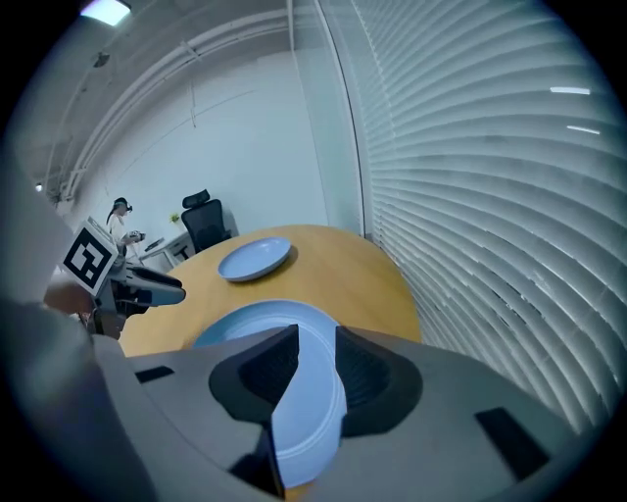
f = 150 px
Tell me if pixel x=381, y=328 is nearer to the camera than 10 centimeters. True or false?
false
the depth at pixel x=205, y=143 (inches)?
56.7
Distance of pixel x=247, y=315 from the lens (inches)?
9.9
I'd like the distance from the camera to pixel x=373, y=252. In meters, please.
0.414
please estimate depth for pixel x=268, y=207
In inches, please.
71.2
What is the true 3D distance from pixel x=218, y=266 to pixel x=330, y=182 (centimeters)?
104.9
